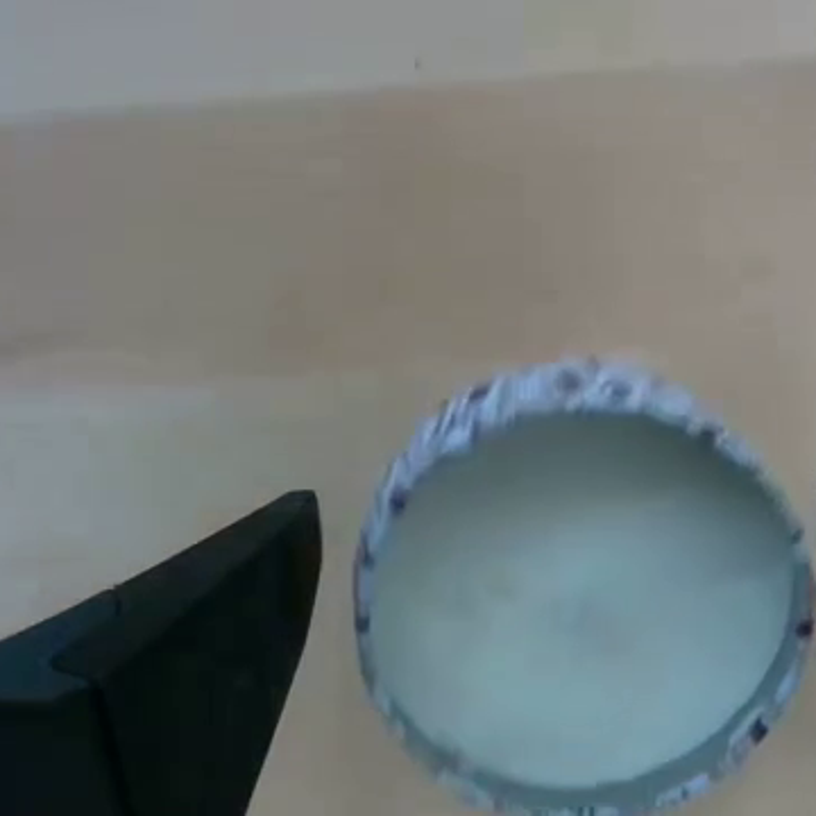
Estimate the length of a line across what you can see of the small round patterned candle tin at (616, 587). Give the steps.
Real size ≈ 5.8 cm
Opposite edges: (354, 587), (810, 587)
Size in pixels = 810 - 354 = 456 px
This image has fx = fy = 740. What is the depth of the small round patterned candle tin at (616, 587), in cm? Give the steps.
Depth = focal length × real size / size in pixels = 740 × 5.8 / 456 = 9.4 cm
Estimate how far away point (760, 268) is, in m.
0.126
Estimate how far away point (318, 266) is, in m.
0.125
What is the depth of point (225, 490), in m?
0.130
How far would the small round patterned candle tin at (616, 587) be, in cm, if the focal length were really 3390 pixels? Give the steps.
Depth = focal length × real size / size in pixels = 3390 × 5.8 / 456 = 43.1 cm
